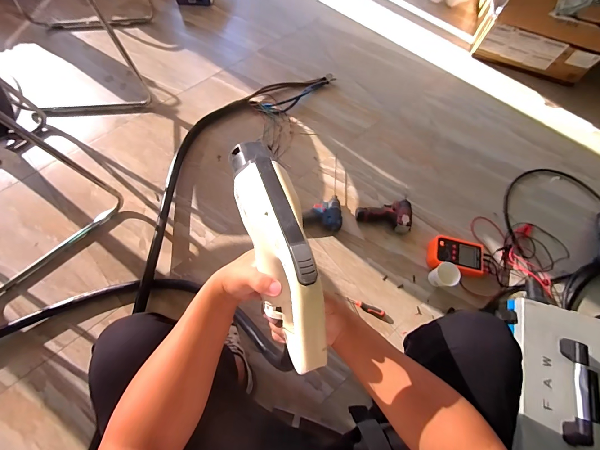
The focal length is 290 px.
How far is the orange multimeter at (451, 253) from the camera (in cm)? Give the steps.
Endpoints: (426, 251), (484, 261)
Physical size: about 19.5 cm
Size in the image = sqrt((484 - 426)^2 + (261 - 251)^2) = 59 px
Depth = focal length * physical size / size in the image = 290 * 19.5 / 59 = 95.8 cm
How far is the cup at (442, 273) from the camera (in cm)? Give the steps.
Endpoints: (427, 274), (461, 274)
Physical size: about 10.8 cm
Size in the image = 461 - 427 = 34 px
Depth = focal length * physical size / size in the image = 290 * 10.8 / 34 = 92.1 cm
